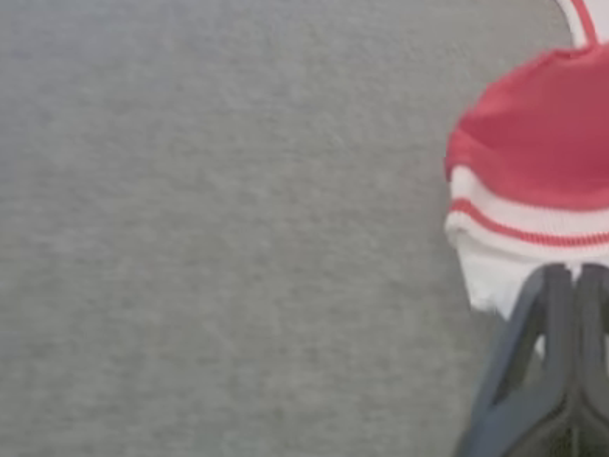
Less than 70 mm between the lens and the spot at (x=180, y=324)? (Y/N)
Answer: N.
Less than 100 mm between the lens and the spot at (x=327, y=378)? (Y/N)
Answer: N.
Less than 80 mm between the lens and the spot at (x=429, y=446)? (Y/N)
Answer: N.
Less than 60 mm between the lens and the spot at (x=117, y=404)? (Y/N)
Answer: N.
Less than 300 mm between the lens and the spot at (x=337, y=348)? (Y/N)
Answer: Y.
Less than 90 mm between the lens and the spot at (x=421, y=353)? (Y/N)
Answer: N.
